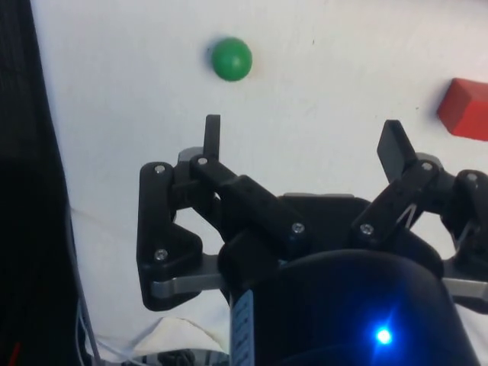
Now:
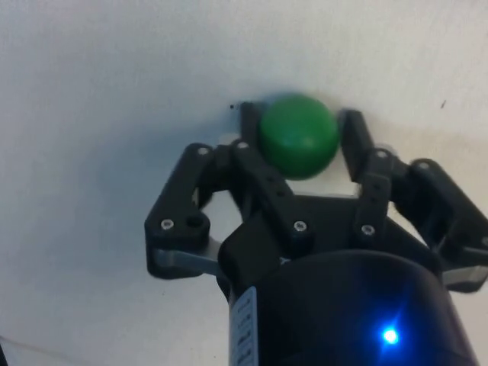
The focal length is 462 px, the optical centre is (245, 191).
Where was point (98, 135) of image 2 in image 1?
[140, 70]
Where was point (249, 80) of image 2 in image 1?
[215, 33]
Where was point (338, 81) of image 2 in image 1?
[259, 31]
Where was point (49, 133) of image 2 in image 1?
[115, 70]
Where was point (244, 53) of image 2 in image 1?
[211, 19]
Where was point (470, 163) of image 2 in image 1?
[337, 75]
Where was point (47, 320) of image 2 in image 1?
[106, 207]
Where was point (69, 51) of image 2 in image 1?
[127, 23]
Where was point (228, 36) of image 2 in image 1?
[203, 10]
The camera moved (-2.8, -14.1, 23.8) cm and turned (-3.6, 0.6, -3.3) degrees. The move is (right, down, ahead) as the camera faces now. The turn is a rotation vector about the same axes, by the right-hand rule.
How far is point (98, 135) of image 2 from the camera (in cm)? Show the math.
Match in image 1: (140, 70)
Lens distortion: small
With the camera's turn undone = (140, 70) rotated by (3.6, -0.6, 3.3) degrees = (141, 32)
Disparity in y = 32 - 135 = -103 px
Pixels from centre = 32 - 191 = -159 px
Depth = (focal length * move down - pixels from centre * move ahead) / disparity = (462 * (-14.1) - (-159) * 23.8) / (-103) = (-6514.2 - (-3784.2)) / (-103) = -2730 / (-103) = 26.5 cm
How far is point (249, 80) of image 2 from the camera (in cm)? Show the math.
Match in image 1: (215, 33)
Lens distortion: small
With the camera's turn undone = (215, 33) rotated by (3.6, -0.6, 3.3) degrees = (220, -2)
Disparity in y = -2 - 80 = -82 px
Pixels from centre = -2 - 191 = -193 px
Depth = (focal length * move down - pixels from centre * move ahead) / disparity = (462 * (-14.1) - (-193) * 23.8) / (-82) = (-6514.2 - (-4593.4)) / (-82) = -1920.8 / (-82) = 23.4 cm
